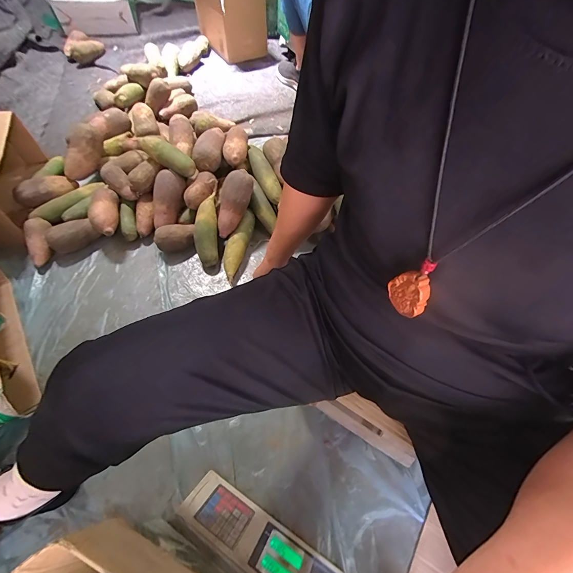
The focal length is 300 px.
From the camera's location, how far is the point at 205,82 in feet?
4.425

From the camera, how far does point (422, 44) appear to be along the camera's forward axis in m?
0.163

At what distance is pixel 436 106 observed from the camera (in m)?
0.167

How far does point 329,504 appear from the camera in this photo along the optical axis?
551 mm

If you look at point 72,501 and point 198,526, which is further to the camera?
point 72,501

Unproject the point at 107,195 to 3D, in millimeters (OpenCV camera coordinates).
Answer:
(-480, -244, 822)

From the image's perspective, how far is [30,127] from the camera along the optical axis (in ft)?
3.727

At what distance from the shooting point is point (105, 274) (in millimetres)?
807

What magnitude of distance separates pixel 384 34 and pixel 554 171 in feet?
0.398

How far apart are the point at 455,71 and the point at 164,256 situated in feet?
2.599

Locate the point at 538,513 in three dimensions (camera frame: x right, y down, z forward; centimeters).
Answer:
(17.8, 16.0, 21.1)

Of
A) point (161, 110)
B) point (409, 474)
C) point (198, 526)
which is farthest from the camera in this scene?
point (161, 110)

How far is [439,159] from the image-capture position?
0.178 metres

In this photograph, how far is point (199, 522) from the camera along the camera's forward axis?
476mm

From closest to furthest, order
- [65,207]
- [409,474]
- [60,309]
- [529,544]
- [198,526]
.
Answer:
[529,544], [198,526], [409,474], [60,309], [65,207]

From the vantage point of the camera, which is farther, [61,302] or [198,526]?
[61,302]

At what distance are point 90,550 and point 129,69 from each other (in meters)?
1.501

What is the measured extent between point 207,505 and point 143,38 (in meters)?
2.041

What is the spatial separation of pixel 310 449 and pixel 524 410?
421mm

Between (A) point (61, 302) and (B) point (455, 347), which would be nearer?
(B) point (455, 347)

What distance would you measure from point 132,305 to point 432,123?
76.1 cm

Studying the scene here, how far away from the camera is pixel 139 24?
1.621m

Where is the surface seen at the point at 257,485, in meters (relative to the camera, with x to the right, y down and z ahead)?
(-0.053, 0.365, 0.559)
